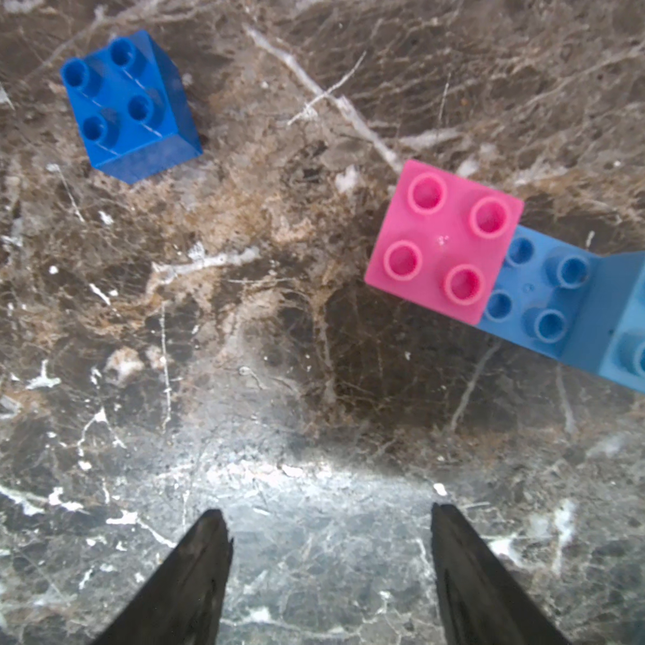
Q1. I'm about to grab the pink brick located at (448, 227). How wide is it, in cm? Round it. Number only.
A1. 3

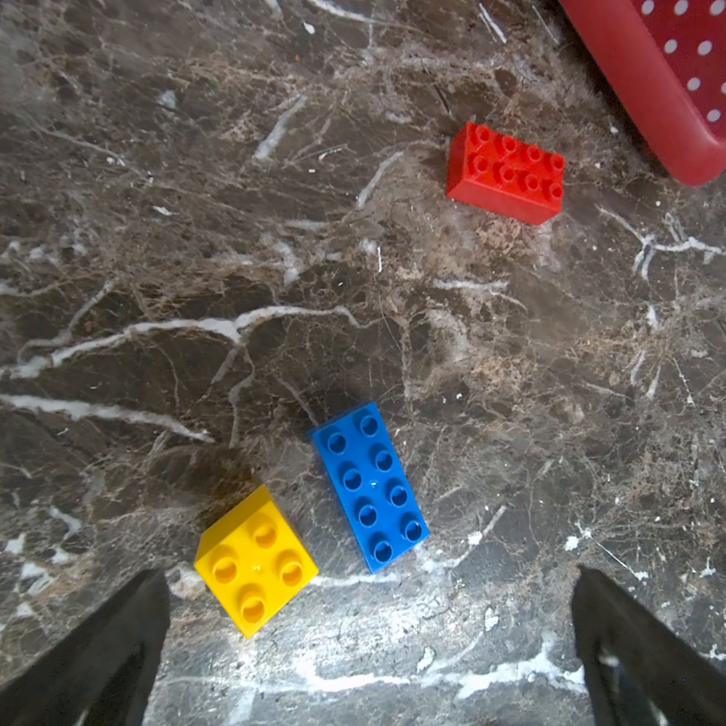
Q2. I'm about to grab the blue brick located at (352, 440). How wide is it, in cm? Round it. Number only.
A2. 3

